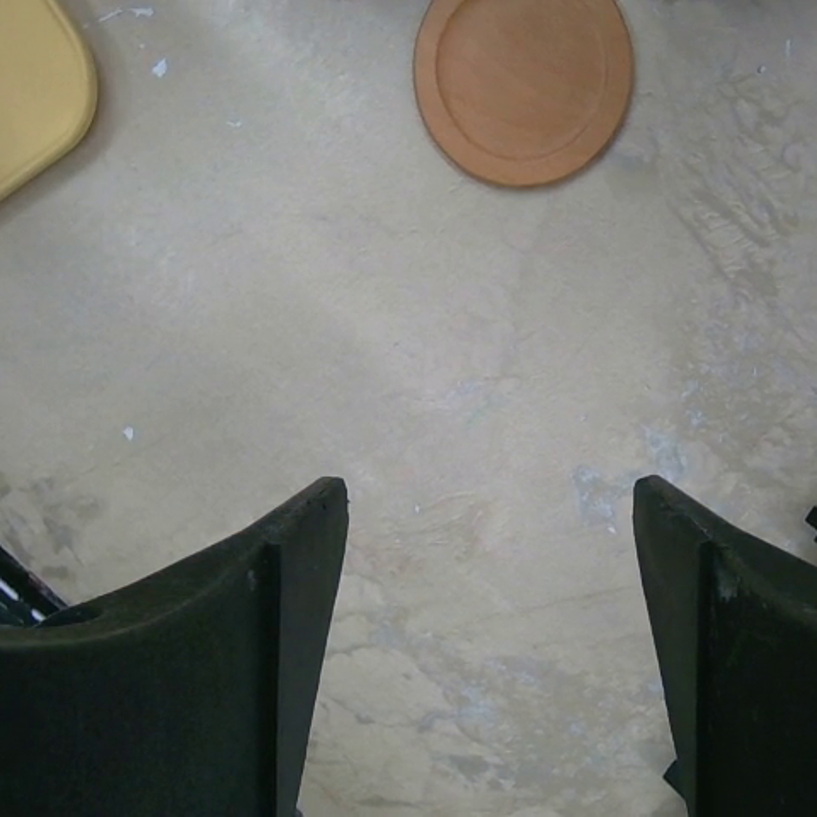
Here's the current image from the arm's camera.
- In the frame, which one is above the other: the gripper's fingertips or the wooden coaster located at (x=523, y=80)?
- The wooden coaster located at (x=523, y=80) appears above the gripper's fingertips in the frame.
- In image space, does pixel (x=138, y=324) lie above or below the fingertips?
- Pixel (x=138, y=324) appears above the fingertips in the photo.
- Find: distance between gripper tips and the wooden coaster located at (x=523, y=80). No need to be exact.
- Close to 20cm.
